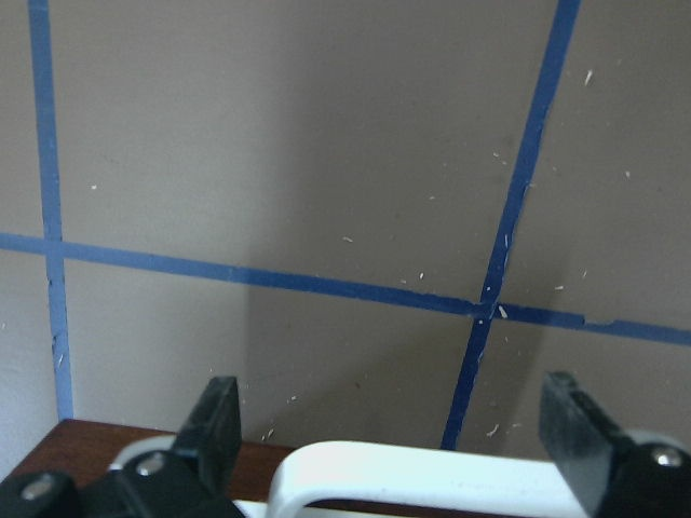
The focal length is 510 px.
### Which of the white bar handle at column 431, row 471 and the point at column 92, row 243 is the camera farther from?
the point at column 92, row 243

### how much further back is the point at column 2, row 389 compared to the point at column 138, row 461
approximately 216 millimeters

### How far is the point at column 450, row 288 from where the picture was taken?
approximately 276 millimeters

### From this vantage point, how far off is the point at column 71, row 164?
approximately 261 millimeters

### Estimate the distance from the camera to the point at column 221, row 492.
approximately 119 millimeters

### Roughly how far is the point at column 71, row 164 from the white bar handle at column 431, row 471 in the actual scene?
approximately 230 millimeters

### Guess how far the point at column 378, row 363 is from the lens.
approximately 294 millimeters

